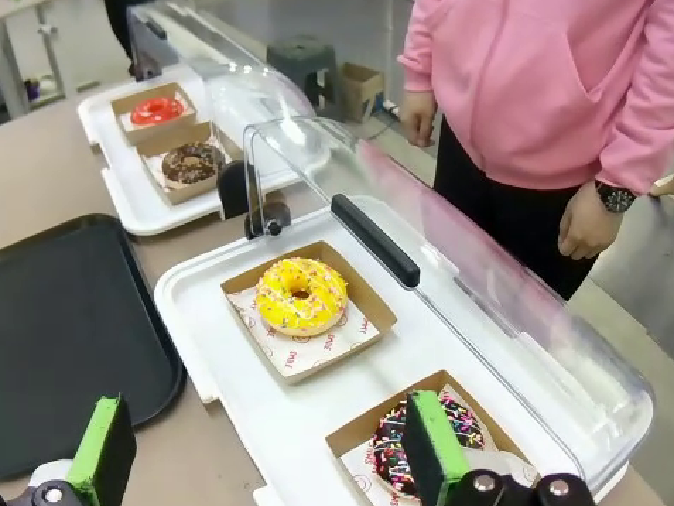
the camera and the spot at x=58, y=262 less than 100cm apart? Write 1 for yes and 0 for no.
1
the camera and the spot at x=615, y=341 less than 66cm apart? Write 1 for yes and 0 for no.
0
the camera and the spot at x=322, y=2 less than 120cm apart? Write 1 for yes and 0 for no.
0
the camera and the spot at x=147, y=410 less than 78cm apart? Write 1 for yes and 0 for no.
1
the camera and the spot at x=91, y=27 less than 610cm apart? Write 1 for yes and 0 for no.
1
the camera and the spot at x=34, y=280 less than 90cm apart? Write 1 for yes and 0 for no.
1
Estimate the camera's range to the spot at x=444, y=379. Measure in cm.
44.8
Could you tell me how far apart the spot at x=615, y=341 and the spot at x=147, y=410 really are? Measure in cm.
133.2
